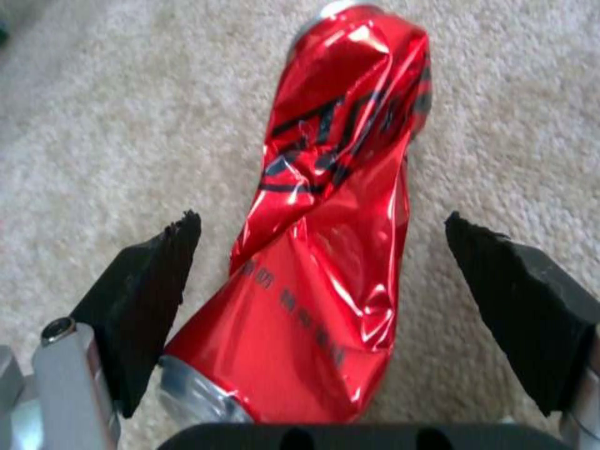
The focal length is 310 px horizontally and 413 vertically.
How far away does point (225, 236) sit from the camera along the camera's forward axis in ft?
0.494

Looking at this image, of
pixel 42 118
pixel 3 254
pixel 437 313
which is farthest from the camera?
pixel 42 118

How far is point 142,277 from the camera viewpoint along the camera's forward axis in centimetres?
8.5

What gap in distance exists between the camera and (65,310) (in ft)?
0.500

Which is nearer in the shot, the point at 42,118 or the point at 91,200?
the point at 91,200

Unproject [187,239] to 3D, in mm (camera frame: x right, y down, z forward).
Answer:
(-43, 4, 117)

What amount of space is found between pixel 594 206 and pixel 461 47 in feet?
0.285

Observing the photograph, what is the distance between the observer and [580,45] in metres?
0.155

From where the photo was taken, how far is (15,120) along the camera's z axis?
0.212 meters

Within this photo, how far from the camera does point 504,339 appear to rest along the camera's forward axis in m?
0.092

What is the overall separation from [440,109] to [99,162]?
0.197m

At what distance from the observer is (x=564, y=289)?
77 millimetres

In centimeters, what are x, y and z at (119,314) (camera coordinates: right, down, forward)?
(-4.4, 1.6, 7.4)

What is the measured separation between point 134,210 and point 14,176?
95mm

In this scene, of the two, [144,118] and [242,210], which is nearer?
[242,210]

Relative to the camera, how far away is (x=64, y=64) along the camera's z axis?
0.746 feet

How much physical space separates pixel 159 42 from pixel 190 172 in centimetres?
9.7
